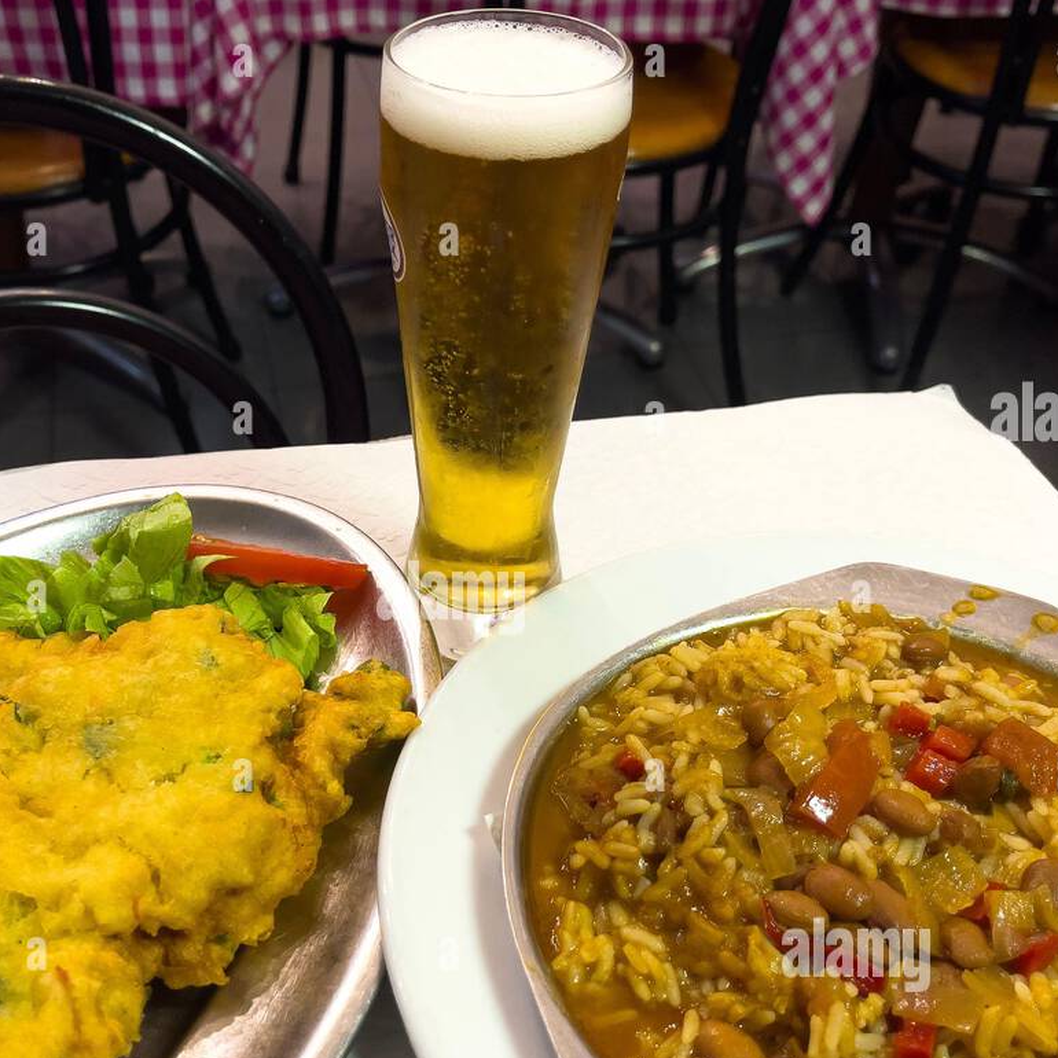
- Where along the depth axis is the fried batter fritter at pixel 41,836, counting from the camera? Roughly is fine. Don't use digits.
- Three hundred seventy millimetres.
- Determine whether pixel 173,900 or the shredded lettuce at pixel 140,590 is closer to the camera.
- Pixel 173,900.
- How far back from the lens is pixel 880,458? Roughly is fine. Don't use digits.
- Five hundred eighty-seven millimetres.
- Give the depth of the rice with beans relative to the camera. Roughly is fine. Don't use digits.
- Three hundred sixty-two millimetres.
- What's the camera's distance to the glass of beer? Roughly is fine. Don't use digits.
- Four hundred fifty-five millimetres.
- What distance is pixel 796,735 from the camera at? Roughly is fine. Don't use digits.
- Four hundred five millimetres.
